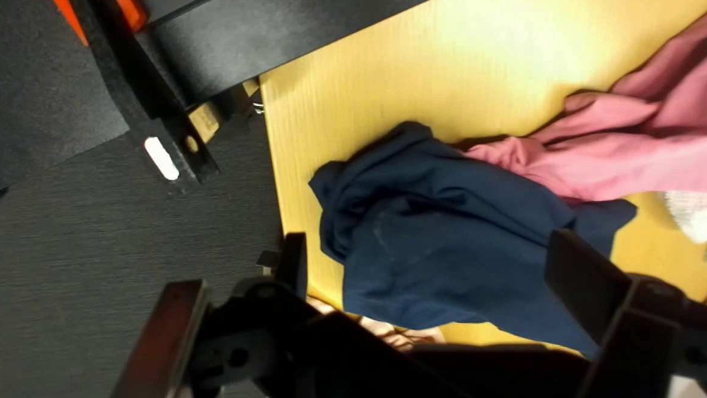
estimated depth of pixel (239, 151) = 1.232m.
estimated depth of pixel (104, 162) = 1.229m.
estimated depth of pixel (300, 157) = 0.409m.
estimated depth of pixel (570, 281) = 0.139m.
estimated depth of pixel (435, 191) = 0.352m.
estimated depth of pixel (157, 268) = 1.380m.
